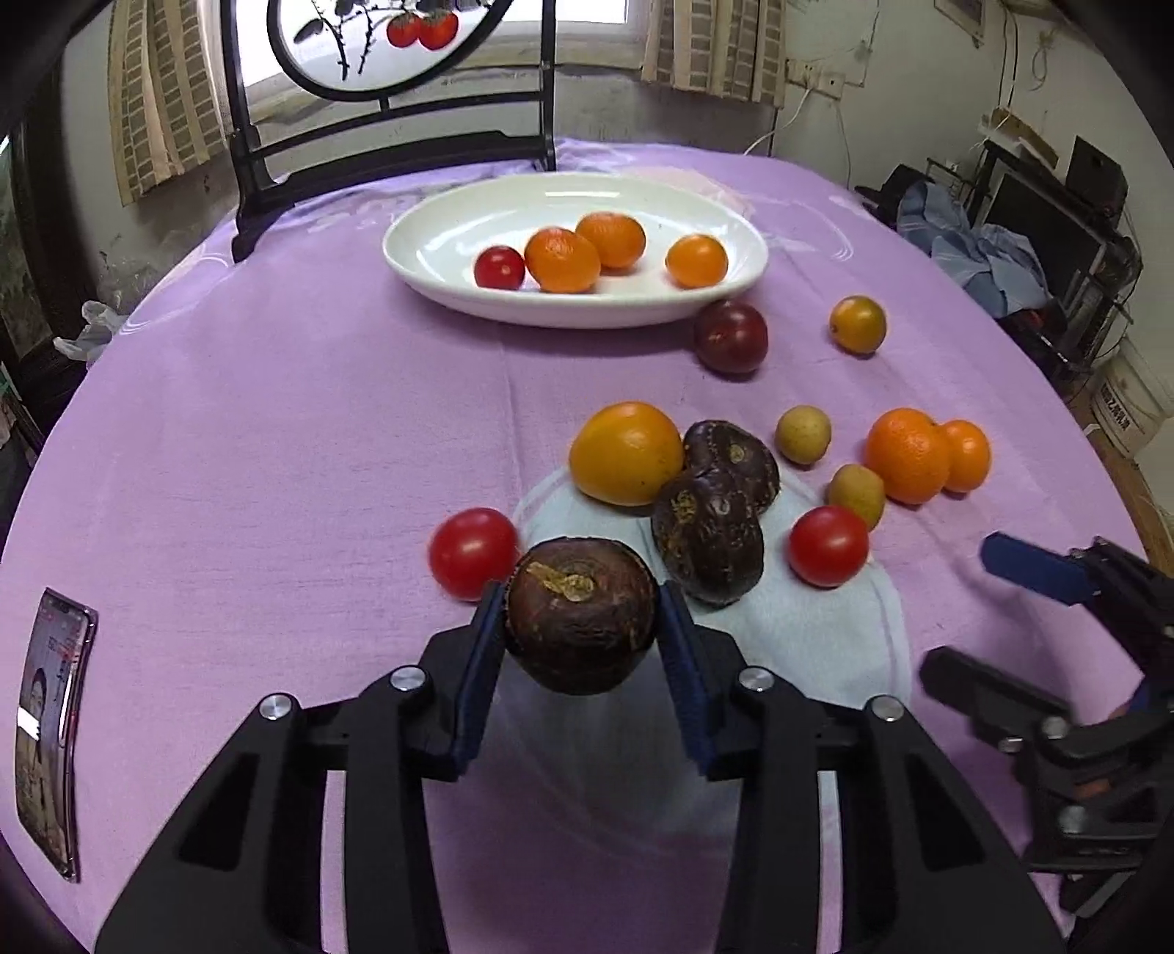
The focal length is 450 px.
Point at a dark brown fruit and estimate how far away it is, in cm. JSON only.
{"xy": [580, 601], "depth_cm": 10.5}
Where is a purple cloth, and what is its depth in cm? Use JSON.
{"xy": [242, 485], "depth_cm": 16.5}
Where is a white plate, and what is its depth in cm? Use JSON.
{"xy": [434, 243], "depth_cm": 28.2}
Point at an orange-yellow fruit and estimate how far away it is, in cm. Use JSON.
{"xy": [907, 448], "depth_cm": 15.6}
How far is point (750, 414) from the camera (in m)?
0.204
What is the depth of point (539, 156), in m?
0.386
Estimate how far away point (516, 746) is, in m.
0.116
